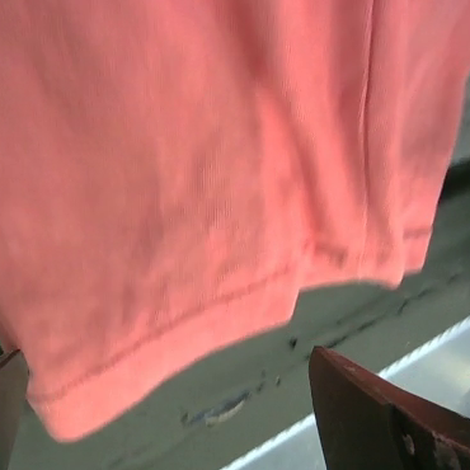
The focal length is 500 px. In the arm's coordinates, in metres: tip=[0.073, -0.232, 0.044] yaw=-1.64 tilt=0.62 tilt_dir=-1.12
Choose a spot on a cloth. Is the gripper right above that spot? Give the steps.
Cloth: pixel (151, 167)
Spot straight below the gripper: (130, 326)
Offset right in the picture ≈ 0.010 m
Offset up in the picture ≈ 0.052 m
Picture right, in the arm's axes = (cos(yaw), sin(yaw)) = (cos(-1.64), sin(-1.64)) = (-0.069, -0.998)
Picture up, in the arm's axes = (-sin(yaw), cos(yaw)) = (0.998, -0.069)
Move = offset right · picture right + offset up · picture up = 0.010 · (-0.069, -0.998) + 0.052 · (0.998, -0.069) = (0.051, -0.014) m
Goal = tip + move = (0.073, -0.232) + (0.051, -0.014) = (0.124, -0.246) m
Distance to move = √(0.051² + (-0.014)²) = 0.053 m
Lined up (within 0.02 m)? 0.053 ≥ 0.02, so no
